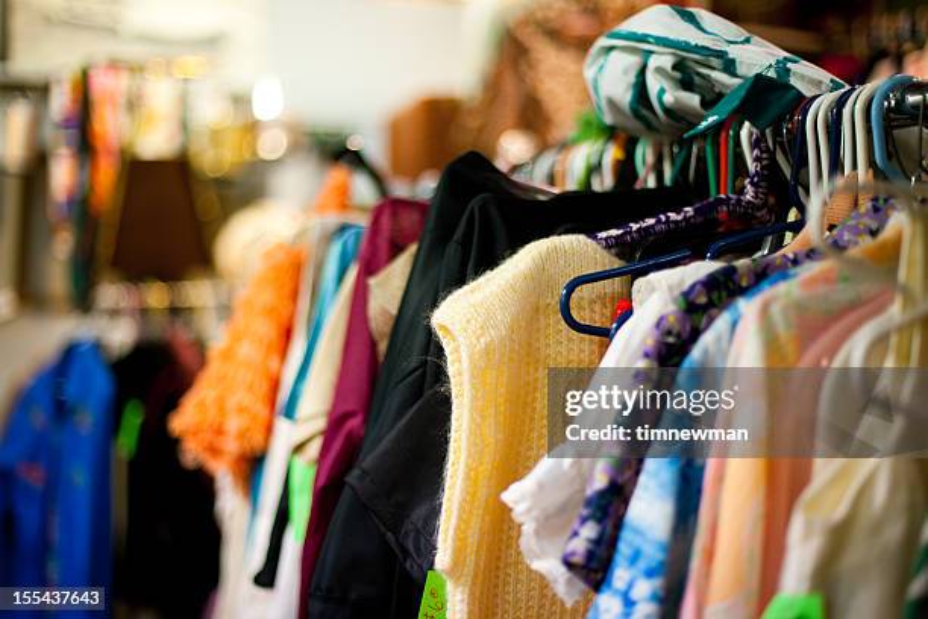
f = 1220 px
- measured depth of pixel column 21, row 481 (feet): 7.9
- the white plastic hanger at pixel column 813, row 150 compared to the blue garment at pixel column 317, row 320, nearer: white plastic hanger
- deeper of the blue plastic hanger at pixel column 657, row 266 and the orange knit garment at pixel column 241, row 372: orange knit garment
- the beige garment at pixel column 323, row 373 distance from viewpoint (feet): 5.5
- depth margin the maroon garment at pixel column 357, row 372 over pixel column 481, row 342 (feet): 1.0
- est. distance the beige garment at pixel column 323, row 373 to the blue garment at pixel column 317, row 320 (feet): 0.4
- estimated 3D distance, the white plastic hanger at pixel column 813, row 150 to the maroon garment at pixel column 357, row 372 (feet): 2.1
